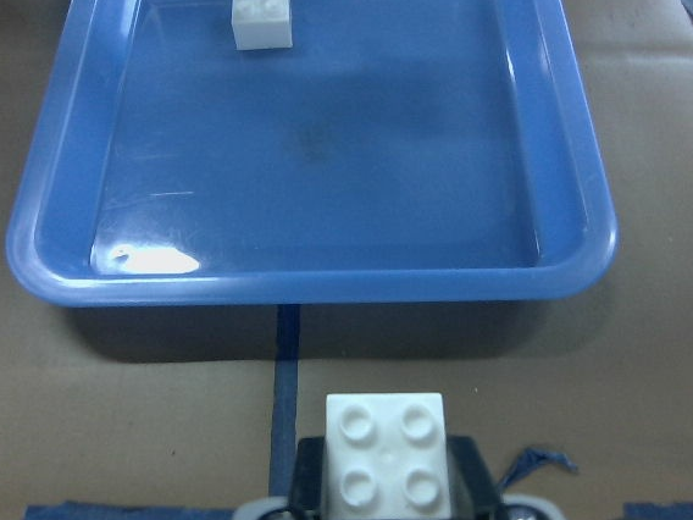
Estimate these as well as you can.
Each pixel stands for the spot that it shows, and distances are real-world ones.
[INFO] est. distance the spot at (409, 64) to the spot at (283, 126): 0.08 meters
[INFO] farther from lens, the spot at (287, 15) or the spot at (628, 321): The spot at (287, 15)
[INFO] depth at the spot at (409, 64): 0.33 meters
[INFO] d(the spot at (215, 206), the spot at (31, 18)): 0.19 meters
